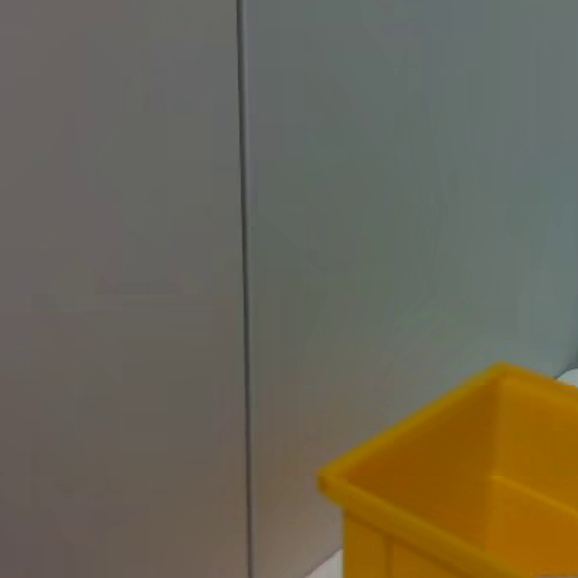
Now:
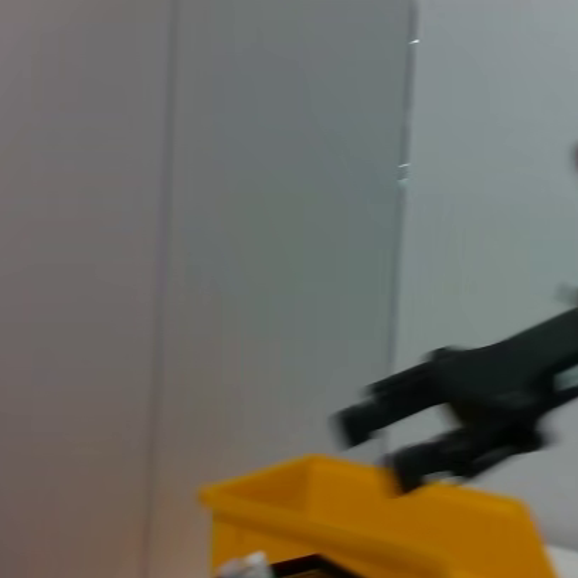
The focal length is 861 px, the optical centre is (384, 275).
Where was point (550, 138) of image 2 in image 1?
out of view
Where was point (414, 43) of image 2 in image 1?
out of view
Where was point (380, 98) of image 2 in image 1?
out of view
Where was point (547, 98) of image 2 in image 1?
out of view
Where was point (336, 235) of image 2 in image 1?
out of view
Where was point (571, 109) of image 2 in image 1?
out of view
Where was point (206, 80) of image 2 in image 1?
out of view
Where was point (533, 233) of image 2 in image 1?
out of view
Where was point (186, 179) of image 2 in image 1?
out of view
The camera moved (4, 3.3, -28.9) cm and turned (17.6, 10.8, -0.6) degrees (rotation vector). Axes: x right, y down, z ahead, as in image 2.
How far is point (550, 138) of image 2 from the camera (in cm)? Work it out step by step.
In image 1: out of view, so can't triangulate
Estimated depth ≈ 92.1 cm
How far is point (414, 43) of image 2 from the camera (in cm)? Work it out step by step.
In image 1: out of view, so can't triangulate
Estimated depth ≈ 97.3 cm
